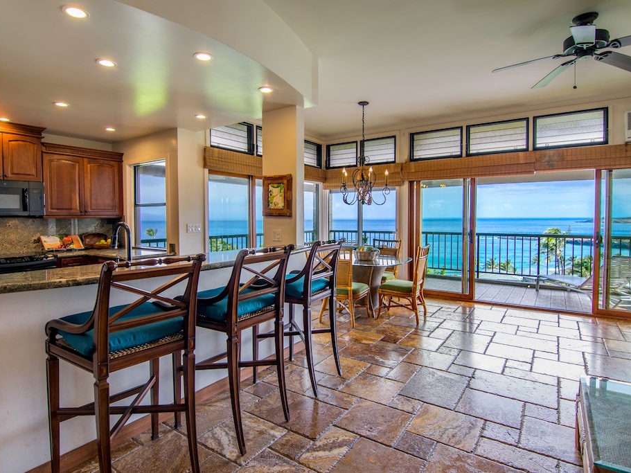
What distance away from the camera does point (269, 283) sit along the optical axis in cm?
222

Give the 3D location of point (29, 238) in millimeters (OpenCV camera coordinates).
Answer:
(-3534, 25, 4394)

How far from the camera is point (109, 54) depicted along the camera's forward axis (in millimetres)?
2286

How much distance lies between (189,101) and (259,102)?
63 centimetres

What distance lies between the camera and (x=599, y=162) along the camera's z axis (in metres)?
4.41

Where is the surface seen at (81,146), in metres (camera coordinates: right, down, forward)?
(-3.13, -1.21, 4.75)

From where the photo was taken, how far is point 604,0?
2462 mm

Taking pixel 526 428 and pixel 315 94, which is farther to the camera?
pixel 315 94

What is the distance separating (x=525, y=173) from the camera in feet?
15.8

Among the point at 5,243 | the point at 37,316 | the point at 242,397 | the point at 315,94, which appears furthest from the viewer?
the point at 5,243

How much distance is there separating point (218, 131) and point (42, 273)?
10.5 feet

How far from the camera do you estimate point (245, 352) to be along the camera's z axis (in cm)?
285

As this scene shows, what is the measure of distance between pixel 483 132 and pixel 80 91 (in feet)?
16.3

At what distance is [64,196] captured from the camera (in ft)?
14.4

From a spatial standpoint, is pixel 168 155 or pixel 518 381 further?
pixel 168 155

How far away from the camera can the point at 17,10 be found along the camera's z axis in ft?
5.86

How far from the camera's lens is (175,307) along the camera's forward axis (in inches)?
67.8

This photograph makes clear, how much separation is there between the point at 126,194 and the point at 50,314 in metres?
3.57

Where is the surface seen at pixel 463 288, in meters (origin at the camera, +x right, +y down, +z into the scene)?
(2.28, 0.80, 5.46)

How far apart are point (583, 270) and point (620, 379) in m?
4.58

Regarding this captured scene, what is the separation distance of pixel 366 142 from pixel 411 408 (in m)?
4.76

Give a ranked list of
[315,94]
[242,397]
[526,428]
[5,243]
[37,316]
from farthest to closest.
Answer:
[5,243]
[315,94]
[242,397]
[526,428]
[37,316]

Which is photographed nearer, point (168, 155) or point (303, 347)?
point (303, 347)
